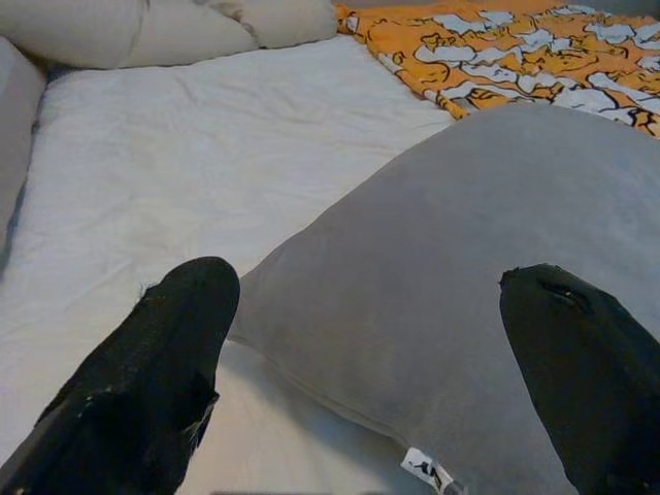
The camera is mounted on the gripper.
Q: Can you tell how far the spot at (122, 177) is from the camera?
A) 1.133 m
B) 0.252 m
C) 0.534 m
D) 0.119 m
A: C)
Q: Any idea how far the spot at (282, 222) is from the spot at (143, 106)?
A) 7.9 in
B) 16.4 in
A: B)
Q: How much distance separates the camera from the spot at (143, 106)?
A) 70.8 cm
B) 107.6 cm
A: A)
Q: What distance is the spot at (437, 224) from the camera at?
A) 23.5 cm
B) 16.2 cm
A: A)
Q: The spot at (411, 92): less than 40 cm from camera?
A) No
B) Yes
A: A)
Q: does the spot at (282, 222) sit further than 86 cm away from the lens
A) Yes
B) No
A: B)
